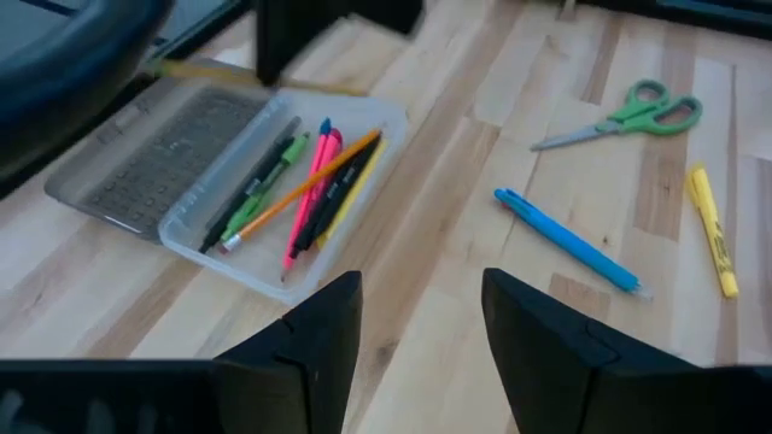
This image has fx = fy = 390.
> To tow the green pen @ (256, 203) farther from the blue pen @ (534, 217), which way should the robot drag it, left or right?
left
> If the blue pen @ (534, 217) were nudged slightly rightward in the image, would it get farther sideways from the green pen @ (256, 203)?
yes
